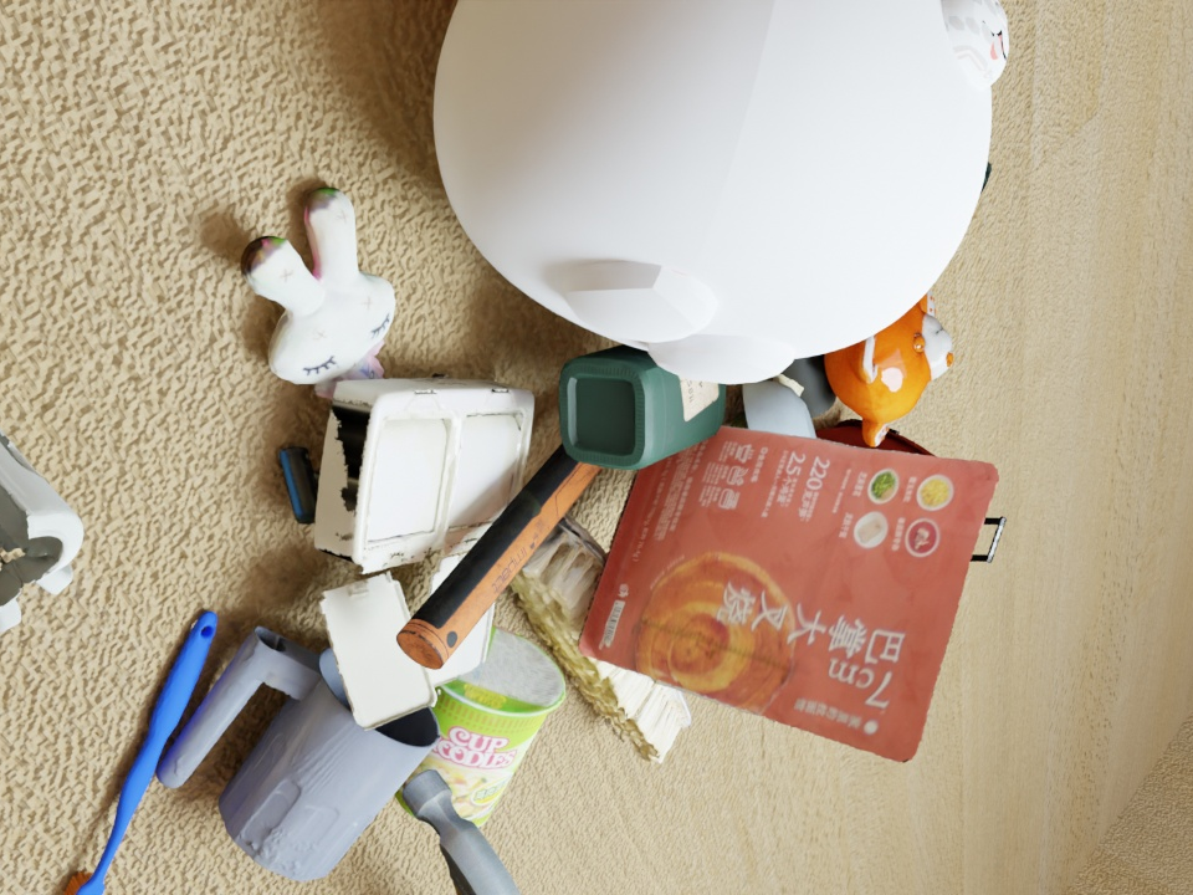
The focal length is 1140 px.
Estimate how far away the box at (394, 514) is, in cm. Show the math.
Opposite edges: (434, 376), (376, 726)
True size across the view ≈ 19.8 cm
Apparent size = √((434 - 376)² + (726 - 376)²) = 355 px
Distance from the camera = focal length × true size / apparent size = 1140 × 19.8 / 355 = 63.6 cm
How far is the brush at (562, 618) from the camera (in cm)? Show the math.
Opposite edges: (541, 545), (671, 748)
True size across the view ≈ 17.0 cm
Apparent size = √((671 - 541)² + (748 - 545)²) = 241 px
Distance from the camera = focal length × true size / apparent size = 1140 × 17.0 / 241 = 80.4 cm
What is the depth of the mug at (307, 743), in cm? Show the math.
Opposite edges: (425, 708), (299, 880)
True size across the view ≈ 12.0 cm
Apparent size = √((425 - 299)² + (880 - 708)²) = 213 px
Distance from the camera = focal length × true size / apparent size = 1140 × 12.0 / 213 = 64.2 cm
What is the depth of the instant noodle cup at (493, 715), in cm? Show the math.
Opposite edges: (547, 654), (453, 805)
True size across the view ≈ 11.6 cm
Apparent size = √((547 - 453)² + (805 - 654)²) = 178 px
Distance from the camera = focal length × true size / apparent size = 1140 × 11.6 / 178 = 74.3 cm
